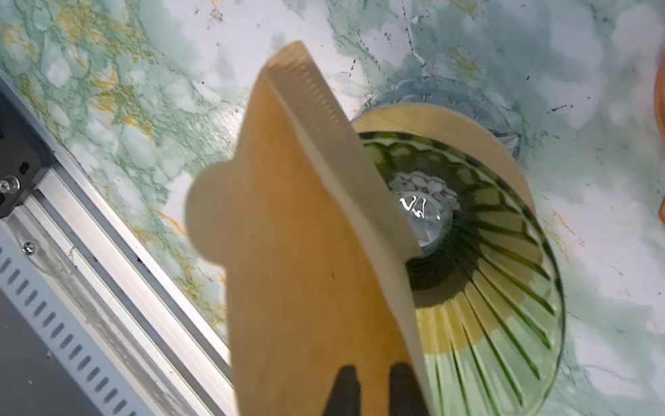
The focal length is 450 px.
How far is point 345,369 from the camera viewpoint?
9.4 centimetres

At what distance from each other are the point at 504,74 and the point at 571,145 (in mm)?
56

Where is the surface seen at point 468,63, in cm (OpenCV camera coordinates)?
(8.5, -8.4, 26.1)

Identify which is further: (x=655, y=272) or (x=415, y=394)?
(x=655, y=272)

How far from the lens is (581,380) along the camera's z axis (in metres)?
0.29

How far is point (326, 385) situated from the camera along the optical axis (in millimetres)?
115

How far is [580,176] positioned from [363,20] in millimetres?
160

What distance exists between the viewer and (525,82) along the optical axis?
25.4 cm

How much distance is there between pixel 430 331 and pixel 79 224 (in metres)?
0.30

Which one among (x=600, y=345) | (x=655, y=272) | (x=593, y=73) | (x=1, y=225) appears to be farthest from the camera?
(x=1, y=225)

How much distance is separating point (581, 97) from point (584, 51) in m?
0.03

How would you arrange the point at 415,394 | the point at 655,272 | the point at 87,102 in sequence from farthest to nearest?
the point at 87,102 > the point at 655,272 > the point at 415,394

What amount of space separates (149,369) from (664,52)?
0.41m

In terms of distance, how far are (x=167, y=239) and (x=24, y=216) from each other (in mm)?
125

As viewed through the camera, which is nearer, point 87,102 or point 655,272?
point 655,272

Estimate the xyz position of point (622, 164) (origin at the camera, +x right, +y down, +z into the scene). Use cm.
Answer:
(17.1, -2.5, 25.1)

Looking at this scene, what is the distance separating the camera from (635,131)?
24.4cm

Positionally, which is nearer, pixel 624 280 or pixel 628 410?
pixel 624 280

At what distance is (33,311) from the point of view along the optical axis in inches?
16.14

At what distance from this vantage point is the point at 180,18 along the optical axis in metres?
0.31

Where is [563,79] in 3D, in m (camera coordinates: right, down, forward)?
(0.137, -0.071, 0.248)

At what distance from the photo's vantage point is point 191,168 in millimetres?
336

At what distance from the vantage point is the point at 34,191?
0.38m
